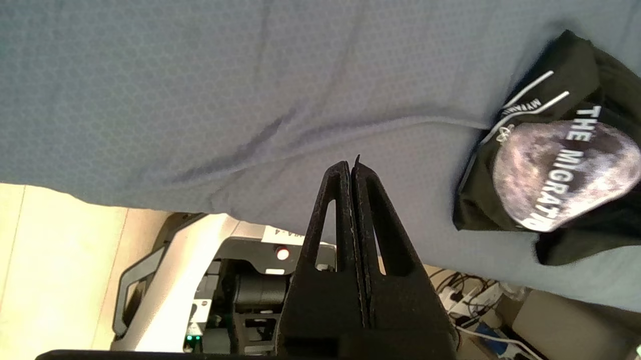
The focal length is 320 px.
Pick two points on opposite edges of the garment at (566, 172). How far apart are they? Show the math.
Actual span ~ 26.1 cm
Opposite edges: (536, 248), (613, 57)
Span in pixels = sqrt((613 - 536)**2 + (248 - 57)**2) = 206 px
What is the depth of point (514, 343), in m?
1.30
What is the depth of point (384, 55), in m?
0.28
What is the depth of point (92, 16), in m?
0.20
